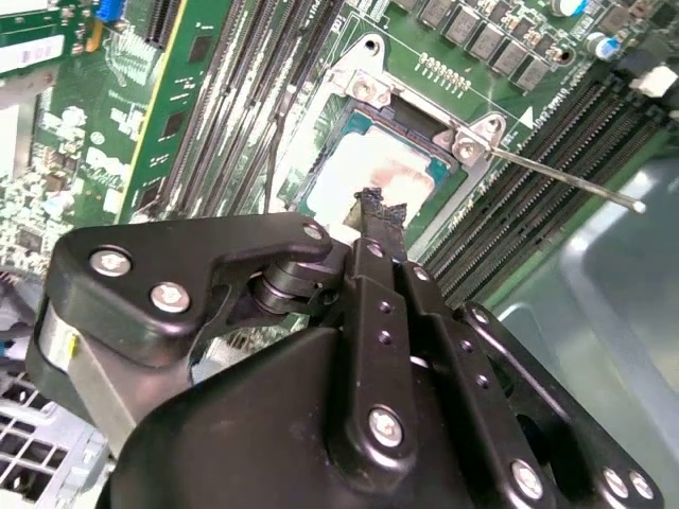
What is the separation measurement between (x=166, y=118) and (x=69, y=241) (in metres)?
0.090

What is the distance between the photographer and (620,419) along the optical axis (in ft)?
0.446

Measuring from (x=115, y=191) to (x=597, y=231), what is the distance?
21.7 centimetres

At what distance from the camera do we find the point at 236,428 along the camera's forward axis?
58mm

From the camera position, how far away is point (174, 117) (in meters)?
0.151

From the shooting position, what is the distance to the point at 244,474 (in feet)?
0.175

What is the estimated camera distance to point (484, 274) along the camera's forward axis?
0.202 m

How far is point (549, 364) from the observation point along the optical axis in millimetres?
171

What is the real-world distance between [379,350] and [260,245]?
0.038 m

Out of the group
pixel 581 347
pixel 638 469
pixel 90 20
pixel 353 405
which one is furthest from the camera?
pixel 581 347

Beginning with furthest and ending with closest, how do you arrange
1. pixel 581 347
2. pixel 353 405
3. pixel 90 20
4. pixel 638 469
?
pixel 581 347
pixel 90 20
pixel 638 469
pixel 353 405

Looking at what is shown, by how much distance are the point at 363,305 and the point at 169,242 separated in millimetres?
41

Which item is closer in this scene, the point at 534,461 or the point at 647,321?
the point at 534,461

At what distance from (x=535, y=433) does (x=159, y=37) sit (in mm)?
165

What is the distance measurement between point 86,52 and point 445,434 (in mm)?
178

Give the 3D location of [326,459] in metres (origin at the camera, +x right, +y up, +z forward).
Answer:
(-0.002, -0.030, 0.061)

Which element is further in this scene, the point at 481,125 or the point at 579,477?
the point at 481,125

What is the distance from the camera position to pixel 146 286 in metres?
0.070

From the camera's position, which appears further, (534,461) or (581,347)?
(581,347)

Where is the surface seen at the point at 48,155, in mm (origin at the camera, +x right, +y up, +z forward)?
(-128, 43, 183)

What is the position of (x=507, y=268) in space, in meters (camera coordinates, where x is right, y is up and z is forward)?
(0.081, -0.008, 0.199)

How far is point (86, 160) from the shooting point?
0.602 feet

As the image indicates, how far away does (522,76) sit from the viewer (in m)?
0.148
